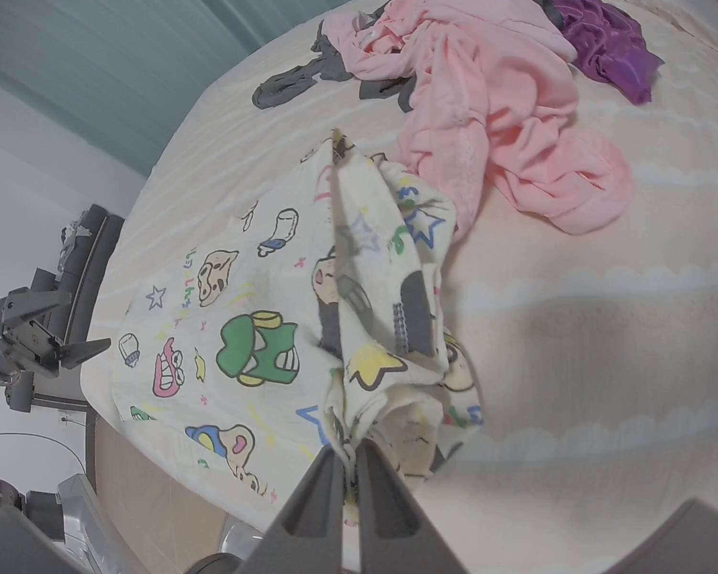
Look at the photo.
Input: How far away does pixel (170,197) sit from the point where this was shot?
(A) 19.6 cm (B) 9.2 cm (C) 42.0 cm
Output: (C)
Input: What depth would a depth sensor at the camera report for pixel (514,278)?
(A) 58.9 cm (B) 26.8 cm (C) 129.4 cm (D) 12.2 cm
Output: (D)
Input: Please give distance of pixel (325,259) from pixel (473,501).
(A) 6.3 cm (B) 13.6 cm (C) 29.3 cm (D) 2.9 cm
Output: (B)
